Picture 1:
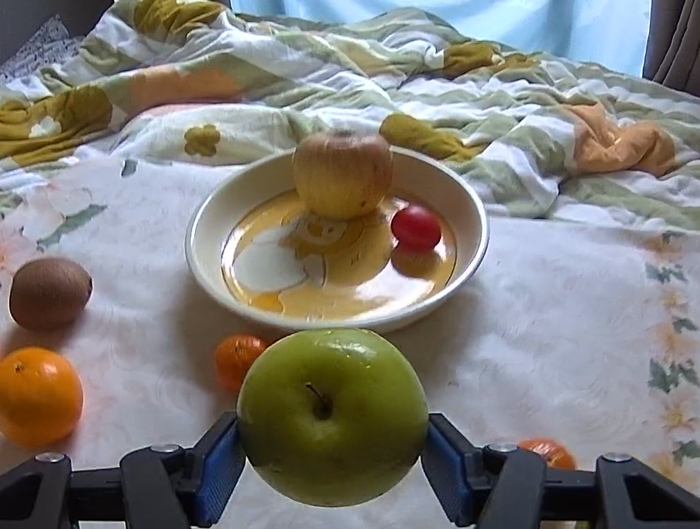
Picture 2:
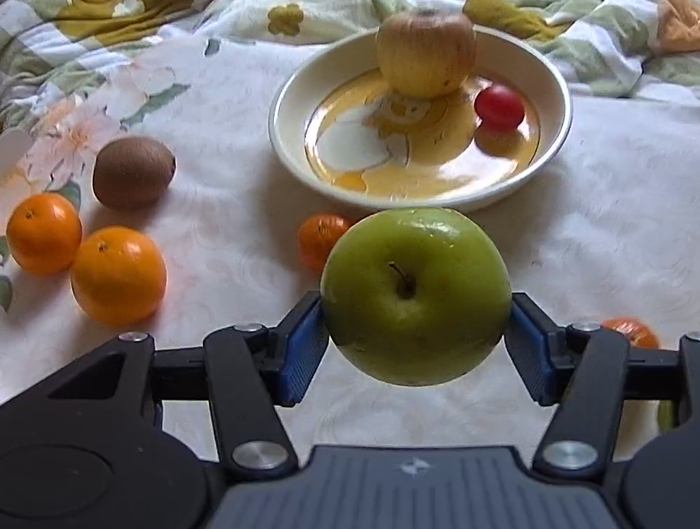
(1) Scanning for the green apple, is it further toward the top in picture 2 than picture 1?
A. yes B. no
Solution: A
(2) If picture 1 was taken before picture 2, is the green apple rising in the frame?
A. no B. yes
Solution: B
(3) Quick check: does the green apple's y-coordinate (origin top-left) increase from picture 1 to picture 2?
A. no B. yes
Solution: A
